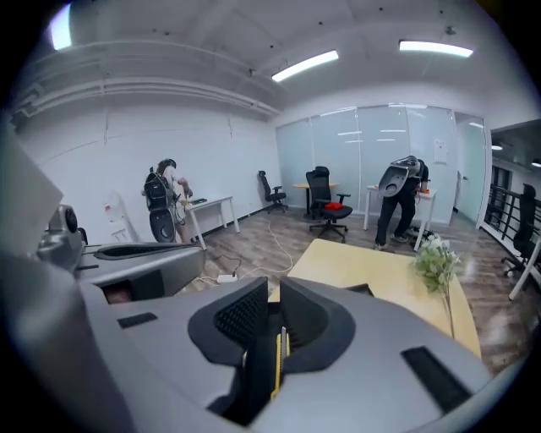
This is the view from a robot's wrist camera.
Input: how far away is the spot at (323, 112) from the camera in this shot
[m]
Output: About 2.417 metres
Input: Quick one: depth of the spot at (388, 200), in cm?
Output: About 129.2 centimetres
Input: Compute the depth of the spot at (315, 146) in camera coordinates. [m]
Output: About 2.843 metres
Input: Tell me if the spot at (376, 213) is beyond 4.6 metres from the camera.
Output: No
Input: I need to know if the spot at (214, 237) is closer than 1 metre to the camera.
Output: No
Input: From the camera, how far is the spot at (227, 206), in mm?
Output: About 2797 millimetres
